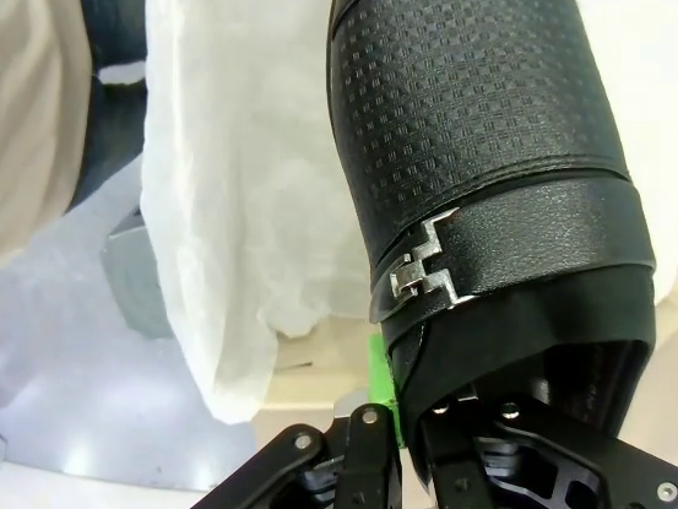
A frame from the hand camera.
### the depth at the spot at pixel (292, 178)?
0.326 m.

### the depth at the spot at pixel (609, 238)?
0.091 m.

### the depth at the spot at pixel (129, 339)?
1.415 m.

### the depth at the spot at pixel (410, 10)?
0.110 m.

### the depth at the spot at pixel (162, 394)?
1.491 m.

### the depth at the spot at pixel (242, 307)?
0.279 m.

